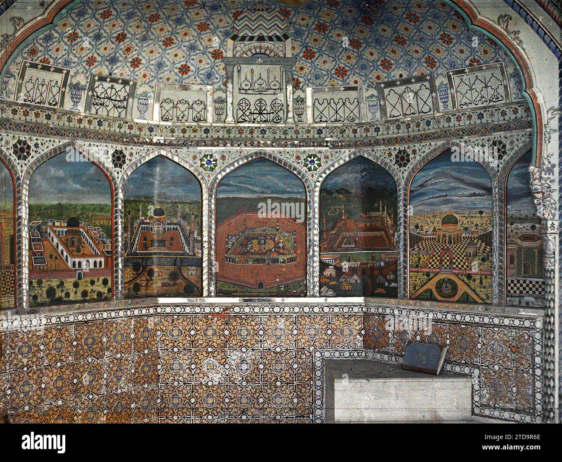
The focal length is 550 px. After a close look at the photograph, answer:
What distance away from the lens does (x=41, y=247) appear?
6.78 m

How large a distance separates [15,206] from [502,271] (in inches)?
233

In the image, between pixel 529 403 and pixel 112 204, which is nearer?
pixel 529 403

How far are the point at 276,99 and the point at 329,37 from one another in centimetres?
111

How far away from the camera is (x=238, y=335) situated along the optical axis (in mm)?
7750

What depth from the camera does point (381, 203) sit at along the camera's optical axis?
7852 millimetres

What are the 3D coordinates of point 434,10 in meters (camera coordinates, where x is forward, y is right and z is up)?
(6.64, 1.85, 2.67)

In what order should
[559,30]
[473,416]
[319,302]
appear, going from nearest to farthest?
[559,30] → [473,416] → [319,302]

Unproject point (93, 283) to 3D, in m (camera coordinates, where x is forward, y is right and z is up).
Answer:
(7.26, -2.48, -0.70)

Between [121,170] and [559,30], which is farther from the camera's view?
[121,170]

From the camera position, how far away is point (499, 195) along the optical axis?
6.75 meters

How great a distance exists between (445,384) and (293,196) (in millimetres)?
3262

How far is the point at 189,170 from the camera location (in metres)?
7.89

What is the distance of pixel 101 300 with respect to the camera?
7.30 meters

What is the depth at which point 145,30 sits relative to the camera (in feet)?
23.6

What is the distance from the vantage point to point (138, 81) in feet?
24.8

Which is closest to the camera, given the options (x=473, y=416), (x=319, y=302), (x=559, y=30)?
(x=559, y=30)

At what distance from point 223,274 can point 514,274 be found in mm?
3861

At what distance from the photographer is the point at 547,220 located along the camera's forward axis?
579 centimetres

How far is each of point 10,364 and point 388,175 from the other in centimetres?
536

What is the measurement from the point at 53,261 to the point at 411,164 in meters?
4.85

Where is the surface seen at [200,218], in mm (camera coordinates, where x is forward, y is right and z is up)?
(7914, -1160, 180)

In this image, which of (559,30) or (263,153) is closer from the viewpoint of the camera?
(559,30)
